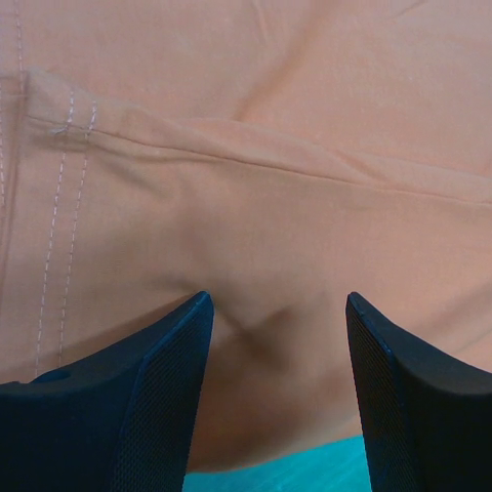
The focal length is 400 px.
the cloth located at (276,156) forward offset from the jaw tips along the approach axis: 5.8 cm
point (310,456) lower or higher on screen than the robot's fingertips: lower
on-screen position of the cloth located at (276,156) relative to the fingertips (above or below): above
